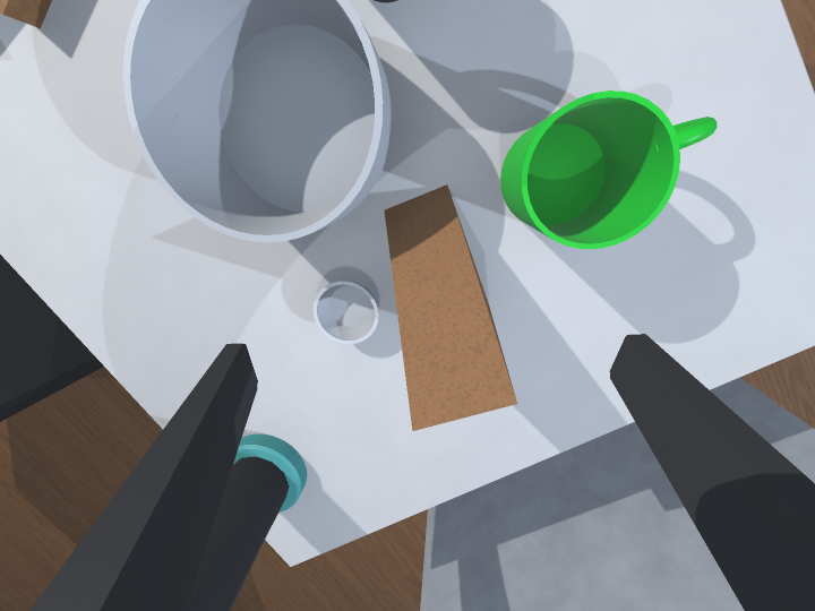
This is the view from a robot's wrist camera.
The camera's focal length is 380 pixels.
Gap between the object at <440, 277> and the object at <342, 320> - 1.2 inches
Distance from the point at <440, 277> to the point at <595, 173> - 5.8 inches
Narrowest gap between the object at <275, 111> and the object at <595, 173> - 3.2 inches
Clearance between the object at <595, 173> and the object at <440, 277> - 1.5 inches
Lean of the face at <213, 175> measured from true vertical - 8 deg
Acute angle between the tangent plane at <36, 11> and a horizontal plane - 90 deg
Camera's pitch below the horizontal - 70 deg
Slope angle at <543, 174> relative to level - 0 deg
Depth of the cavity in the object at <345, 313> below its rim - 0.7 inches
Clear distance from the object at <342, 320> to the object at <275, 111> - 1.8 inches
